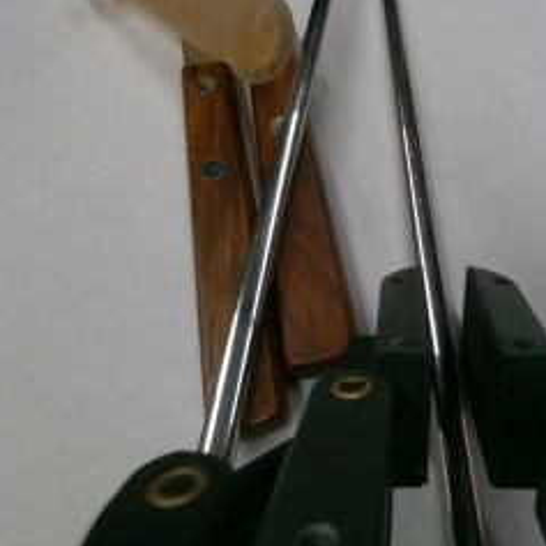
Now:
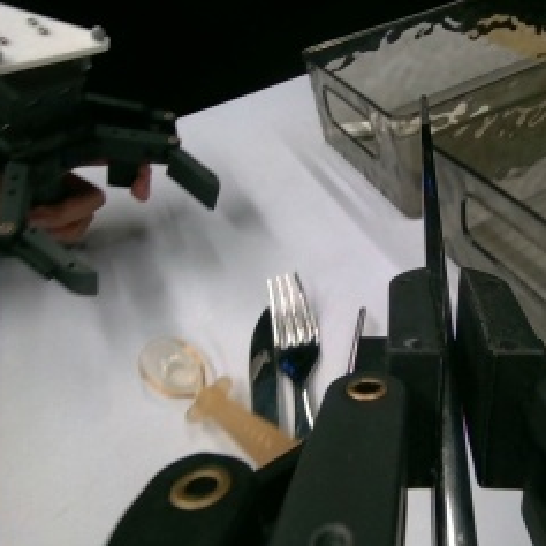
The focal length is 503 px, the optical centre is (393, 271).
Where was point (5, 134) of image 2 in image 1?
out of view
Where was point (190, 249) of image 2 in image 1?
out of view
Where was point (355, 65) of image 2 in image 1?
out of view
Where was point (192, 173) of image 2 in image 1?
out of view
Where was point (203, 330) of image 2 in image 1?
out of view
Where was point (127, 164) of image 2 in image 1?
out of view
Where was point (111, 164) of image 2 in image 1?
out of view
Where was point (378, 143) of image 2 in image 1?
out of view
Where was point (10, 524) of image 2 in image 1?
out of view
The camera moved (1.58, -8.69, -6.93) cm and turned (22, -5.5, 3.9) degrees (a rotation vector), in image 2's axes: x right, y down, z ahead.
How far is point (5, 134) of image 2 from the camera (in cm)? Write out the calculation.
In image 1: out of view, so can't triangulate
Depth by eye ≈ 26.7 cm
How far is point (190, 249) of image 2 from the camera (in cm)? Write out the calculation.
In image 1: out of view, so can't triangulate
Depth by eye ≈ 35.5 cm
